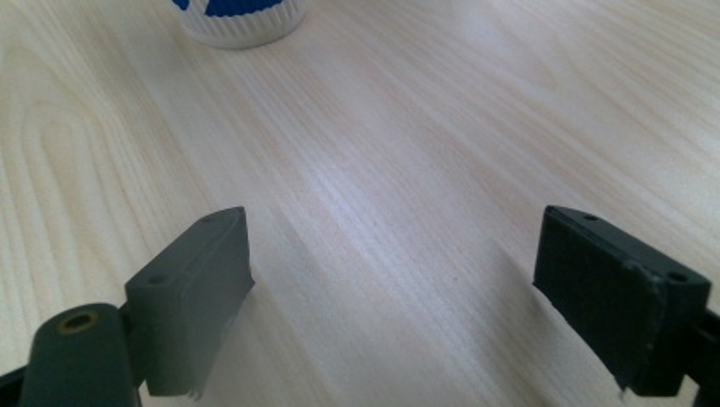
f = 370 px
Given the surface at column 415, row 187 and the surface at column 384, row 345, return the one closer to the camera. the surface at column 384, row 345
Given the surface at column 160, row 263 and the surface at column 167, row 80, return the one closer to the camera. the surface at column 160, row 263
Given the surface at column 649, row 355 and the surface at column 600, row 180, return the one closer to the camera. the surface at column 649, row 355
